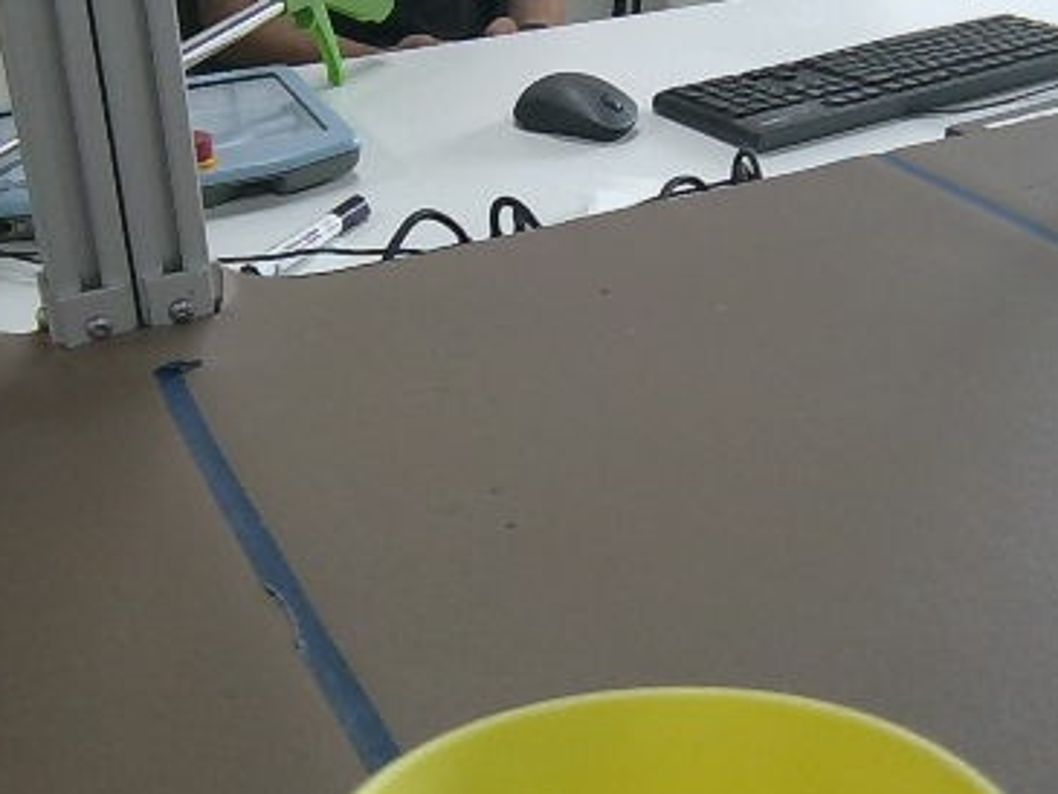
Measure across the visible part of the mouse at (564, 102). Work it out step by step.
Real size ≈ 9.7 cm
Opposite edges: (519, 96), (636, 113)
Apparent size = √((636 - 519)² + (113 - 96)²) = 118 px
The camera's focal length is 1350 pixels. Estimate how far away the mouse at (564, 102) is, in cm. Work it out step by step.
Distance from the camera = focal length × real size / apparent size = 1350 × 9.7 / 118 = 111.0 cm
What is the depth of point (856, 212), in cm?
66.8
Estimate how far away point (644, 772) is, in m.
0.152
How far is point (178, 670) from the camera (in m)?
0.375
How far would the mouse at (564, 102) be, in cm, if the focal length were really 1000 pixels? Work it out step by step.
Distance from the camera = focal length × real size / apparent size = 1000 × 9.7 / 118 = 82.2 cm
